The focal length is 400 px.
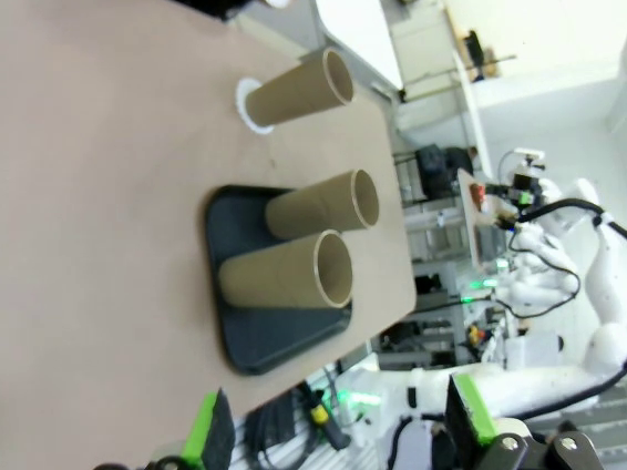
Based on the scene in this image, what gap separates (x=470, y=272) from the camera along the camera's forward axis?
2.485 metres

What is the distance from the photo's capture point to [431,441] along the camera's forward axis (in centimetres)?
234.9

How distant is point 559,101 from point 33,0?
4.237 meters

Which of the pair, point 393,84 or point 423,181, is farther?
point 423,181

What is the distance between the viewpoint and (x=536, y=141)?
4.248 metres

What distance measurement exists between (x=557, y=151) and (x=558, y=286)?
9.740 ft

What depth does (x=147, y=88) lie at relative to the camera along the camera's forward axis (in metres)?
0.453

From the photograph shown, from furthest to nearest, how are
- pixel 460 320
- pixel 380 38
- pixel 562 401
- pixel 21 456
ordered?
pixel 460 320
pixel 380 38
pixel 562 401
pixel 21 456

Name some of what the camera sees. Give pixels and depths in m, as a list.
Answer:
- coaster (242, 94): 0.610 m

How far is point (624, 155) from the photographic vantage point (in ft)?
11.573

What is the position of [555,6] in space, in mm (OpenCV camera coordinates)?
(2787, -2658, 3524)

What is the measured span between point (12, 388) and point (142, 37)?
437 millimetres

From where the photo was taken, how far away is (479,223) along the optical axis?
2.199 metres

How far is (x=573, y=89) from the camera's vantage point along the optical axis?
3085 millimetres

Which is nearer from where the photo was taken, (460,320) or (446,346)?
(460,320)

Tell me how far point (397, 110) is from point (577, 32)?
237.9cm

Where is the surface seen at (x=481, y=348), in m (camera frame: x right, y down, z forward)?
(1.070, 0.718, 2.354)

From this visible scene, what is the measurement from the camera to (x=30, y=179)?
31.6 centimetres
